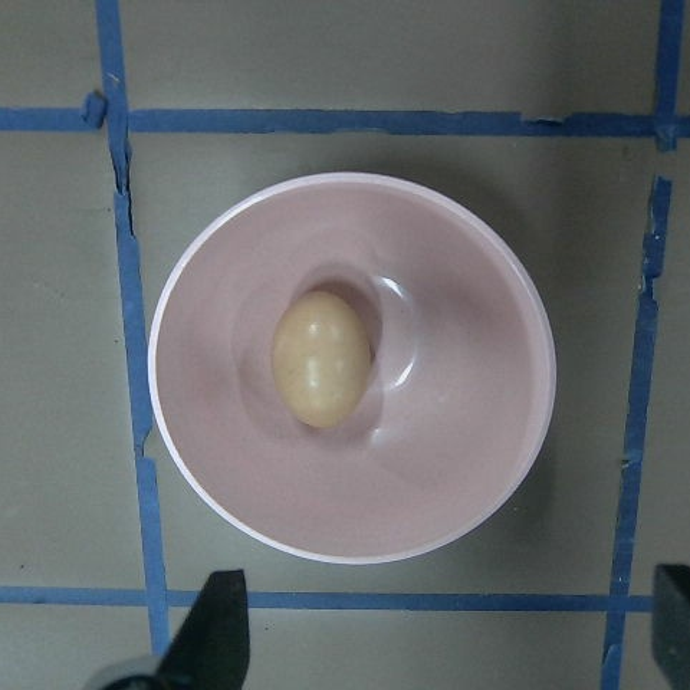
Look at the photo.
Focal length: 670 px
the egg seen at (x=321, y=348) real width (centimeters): 4.2
